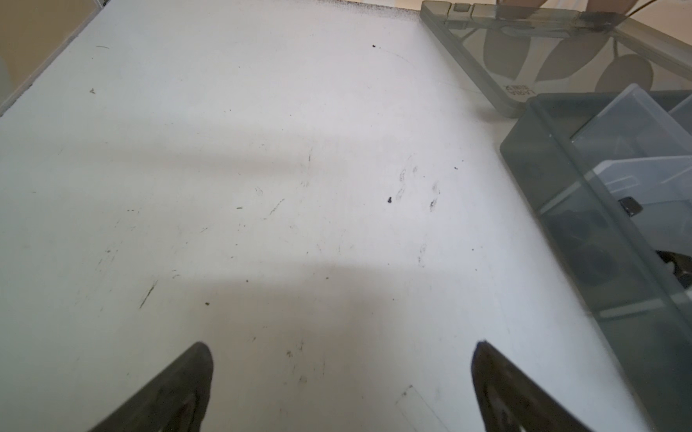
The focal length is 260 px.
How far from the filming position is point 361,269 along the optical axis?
0.532 ft

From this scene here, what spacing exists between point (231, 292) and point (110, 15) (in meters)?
0.313

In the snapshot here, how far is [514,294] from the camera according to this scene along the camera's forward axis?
0.165 metres

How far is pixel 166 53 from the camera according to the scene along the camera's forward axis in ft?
0.787

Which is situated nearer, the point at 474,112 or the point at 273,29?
the point at 474,112

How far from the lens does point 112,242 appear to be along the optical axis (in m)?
0.152

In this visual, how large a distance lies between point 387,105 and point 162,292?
0.215m

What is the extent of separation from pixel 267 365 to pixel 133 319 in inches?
2.89

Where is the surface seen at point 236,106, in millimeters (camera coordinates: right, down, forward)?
(-92, -86, 216)

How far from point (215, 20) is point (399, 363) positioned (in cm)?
34.6

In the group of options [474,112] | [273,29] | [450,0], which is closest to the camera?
[474,112]

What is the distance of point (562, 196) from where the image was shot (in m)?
0.167

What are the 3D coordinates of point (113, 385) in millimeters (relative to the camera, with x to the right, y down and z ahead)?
(-108, 73, 122)

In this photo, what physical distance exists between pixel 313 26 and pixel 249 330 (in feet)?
0.981

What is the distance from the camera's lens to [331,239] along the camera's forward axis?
169 mm

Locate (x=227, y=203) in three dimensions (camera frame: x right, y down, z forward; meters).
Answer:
(-0.079, -0.008, 0.173)

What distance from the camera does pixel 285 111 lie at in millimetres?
220

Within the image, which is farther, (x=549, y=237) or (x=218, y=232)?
(x=549, y=237)

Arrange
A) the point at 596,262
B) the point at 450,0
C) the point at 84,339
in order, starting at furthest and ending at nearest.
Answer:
the point at 450,0 → the point at 596,262 → the point at 84,339

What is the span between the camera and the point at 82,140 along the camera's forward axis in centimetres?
18.3

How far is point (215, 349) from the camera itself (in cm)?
13.4

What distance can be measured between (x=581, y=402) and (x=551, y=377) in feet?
0.054

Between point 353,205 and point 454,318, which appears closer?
point 454,318
